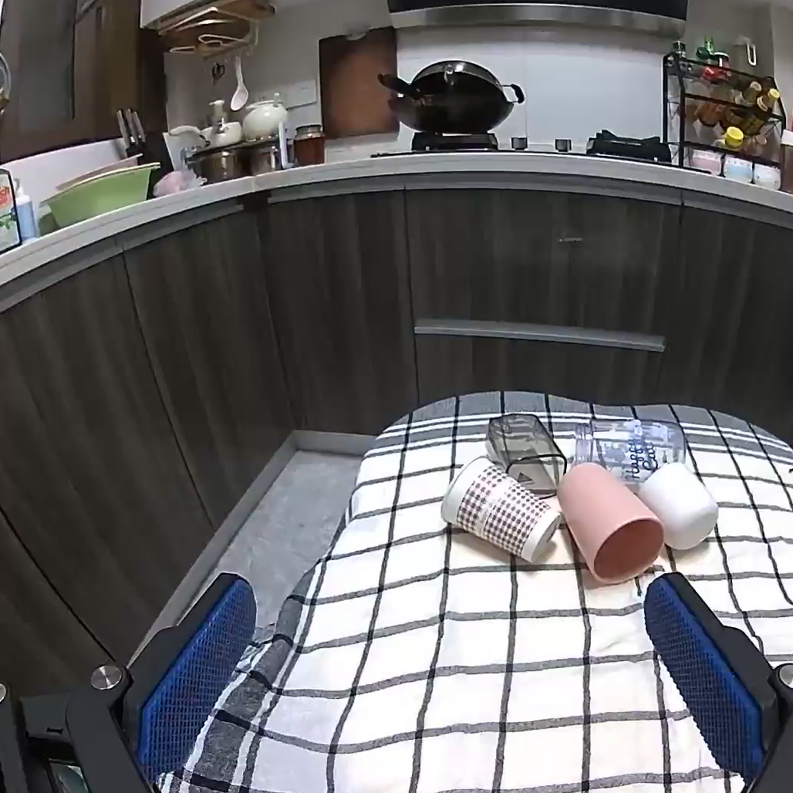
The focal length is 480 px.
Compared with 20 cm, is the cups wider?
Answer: no
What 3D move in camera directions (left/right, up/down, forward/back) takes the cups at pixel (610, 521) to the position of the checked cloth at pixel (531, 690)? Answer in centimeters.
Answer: 7.2 left, then 11.7 down, then 6.0 back
